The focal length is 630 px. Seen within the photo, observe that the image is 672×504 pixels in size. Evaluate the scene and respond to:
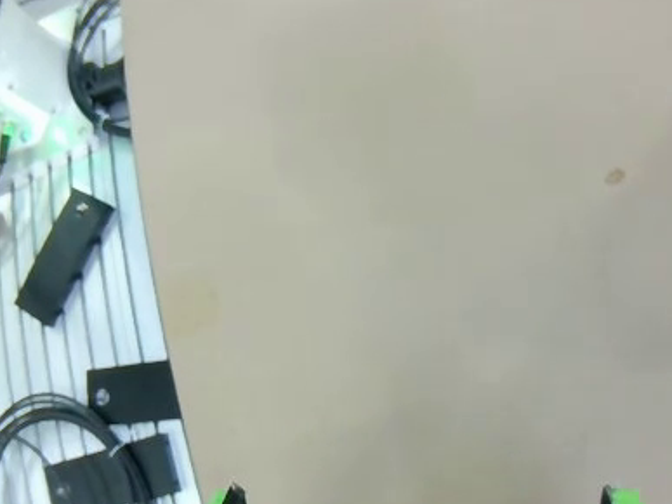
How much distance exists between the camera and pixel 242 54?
531 millimetres

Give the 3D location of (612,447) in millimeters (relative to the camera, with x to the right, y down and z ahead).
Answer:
(184, 128, 378)

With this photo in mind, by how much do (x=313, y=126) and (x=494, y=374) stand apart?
0.236 m

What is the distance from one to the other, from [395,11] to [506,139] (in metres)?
0.155

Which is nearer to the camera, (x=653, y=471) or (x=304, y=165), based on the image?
(x=653, y=471)

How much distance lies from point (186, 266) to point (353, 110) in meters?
0.177

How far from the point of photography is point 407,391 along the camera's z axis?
41.8 cm

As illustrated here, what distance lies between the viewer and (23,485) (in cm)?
60.4

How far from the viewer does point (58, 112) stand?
28.17 inches

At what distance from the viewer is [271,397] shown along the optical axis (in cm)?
43.5

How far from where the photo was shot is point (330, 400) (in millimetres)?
426

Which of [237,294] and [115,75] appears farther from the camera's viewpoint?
[115,75]

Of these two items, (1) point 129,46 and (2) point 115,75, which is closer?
(1) point 129,46

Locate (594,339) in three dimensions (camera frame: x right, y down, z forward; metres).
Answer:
(0.176, 0.058, 0.402)

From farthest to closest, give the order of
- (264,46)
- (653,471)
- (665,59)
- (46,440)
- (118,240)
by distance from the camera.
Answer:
(118,240) → (46,440) → (264,46) → (665,59) → (653,471)

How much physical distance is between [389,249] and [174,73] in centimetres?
25.9

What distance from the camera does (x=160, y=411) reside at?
587 mm

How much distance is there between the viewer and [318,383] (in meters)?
0.432

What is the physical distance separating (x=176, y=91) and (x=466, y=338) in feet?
1.066

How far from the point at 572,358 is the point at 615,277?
67 mm

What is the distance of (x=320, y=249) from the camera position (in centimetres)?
46.1

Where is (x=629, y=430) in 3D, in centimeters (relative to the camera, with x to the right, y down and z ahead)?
(19.6, 11.7, 37.9)

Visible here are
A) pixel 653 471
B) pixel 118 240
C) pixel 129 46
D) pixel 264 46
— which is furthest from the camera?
pixel 118 240
